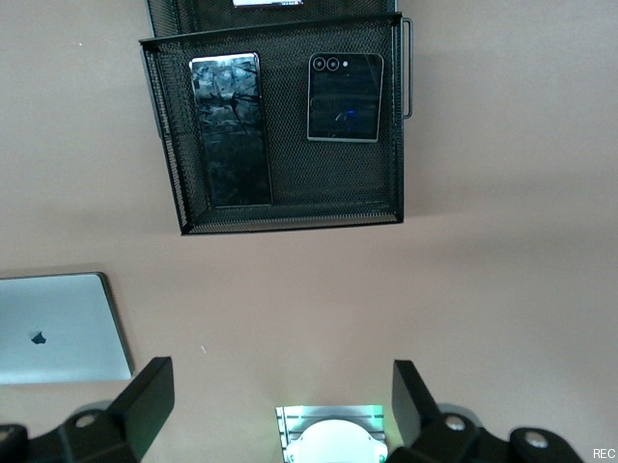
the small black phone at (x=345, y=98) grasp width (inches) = 2.9
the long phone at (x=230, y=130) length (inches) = 6.3
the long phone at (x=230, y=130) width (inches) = 2.7
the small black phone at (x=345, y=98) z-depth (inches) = 14.5
